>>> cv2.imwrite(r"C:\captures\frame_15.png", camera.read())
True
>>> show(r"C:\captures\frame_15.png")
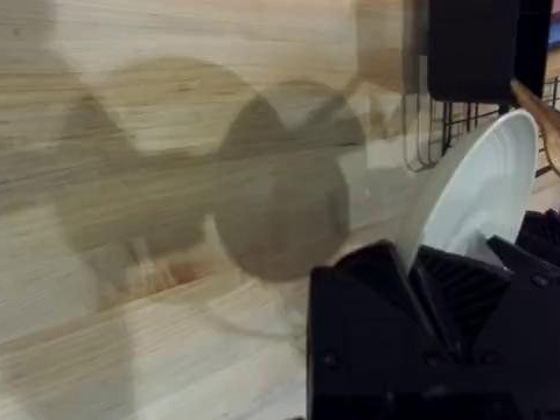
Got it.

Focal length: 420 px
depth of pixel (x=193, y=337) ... 33 cm
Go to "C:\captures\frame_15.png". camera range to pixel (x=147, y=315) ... 30 cm
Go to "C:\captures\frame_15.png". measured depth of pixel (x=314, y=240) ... 39 cm
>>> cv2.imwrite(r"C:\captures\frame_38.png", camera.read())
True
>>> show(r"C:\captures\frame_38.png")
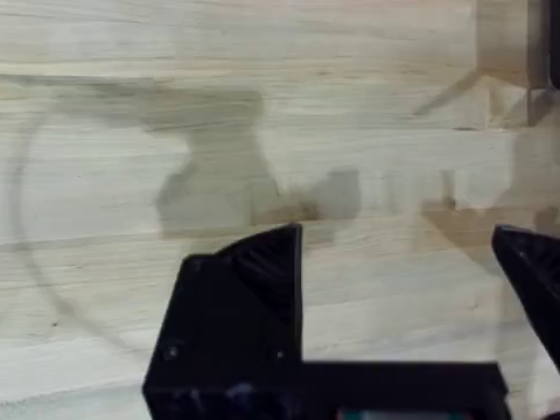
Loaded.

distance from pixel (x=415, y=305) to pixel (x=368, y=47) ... 29 cm
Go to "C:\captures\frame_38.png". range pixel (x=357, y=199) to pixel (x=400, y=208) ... 5 cm
